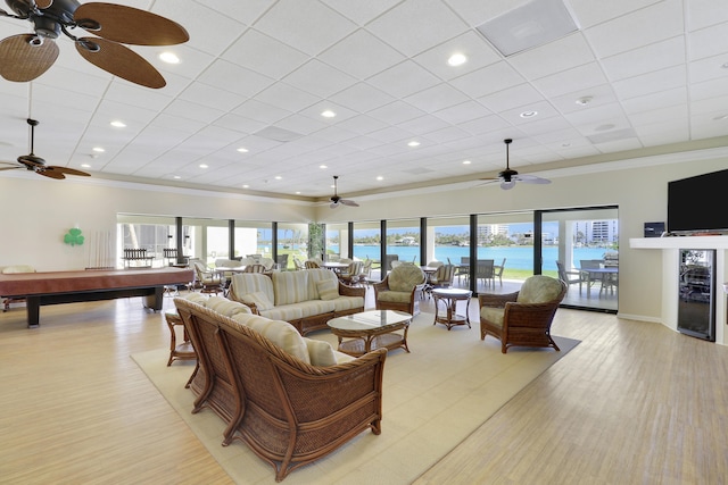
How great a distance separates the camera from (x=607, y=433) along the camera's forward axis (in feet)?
8.84

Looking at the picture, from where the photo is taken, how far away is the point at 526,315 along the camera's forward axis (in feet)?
15.0

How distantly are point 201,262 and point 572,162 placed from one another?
929 cm

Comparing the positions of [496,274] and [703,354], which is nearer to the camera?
[703,354]

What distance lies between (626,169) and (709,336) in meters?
3.26

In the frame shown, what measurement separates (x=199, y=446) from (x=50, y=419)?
4.77 ft

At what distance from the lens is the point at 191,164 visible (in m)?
7.69

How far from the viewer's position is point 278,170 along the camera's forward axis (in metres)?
8.42

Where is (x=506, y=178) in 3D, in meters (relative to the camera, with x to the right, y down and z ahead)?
(2.49, -1.11, 5.94)

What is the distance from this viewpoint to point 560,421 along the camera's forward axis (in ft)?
9.42

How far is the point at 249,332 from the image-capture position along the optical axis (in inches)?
83.4

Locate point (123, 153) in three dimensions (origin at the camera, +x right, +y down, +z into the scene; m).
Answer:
(-4.84, -1.78, 6.86)

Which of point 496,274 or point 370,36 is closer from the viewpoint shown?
point 370,36

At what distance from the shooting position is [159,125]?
17.0 feet

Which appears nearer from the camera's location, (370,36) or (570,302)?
(370,36)

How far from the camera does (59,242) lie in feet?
27.0

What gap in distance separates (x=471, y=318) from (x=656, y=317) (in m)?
3.42

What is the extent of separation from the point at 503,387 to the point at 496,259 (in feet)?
19.5

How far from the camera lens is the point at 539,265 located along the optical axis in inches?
315

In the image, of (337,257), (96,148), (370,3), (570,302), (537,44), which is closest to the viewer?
(370,3)

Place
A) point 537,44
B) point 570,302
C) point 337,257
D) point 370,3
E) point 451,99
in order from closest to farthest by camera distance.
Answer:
1. point 370,3
2. point 537,44
3. point 451,99
4. point 570,302
5. point 337,257

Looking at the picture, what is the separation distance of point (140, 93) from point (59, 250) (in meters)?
6.58

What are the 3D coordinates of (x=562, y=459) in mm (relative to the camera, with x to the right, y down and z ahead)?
(1387, 1518, 2383)
